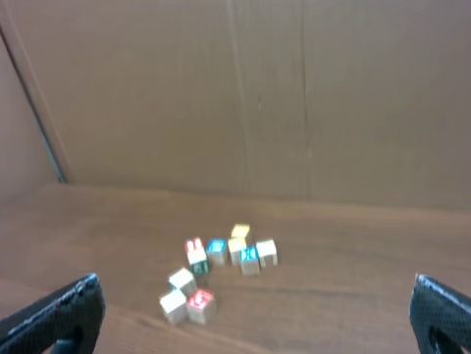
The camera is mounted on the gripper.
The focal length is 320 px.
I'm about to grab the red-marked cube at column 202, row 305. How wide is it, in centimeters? About 4.3 cm.
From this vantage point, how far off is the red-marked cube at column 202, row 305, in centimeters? About 45.1 cm.
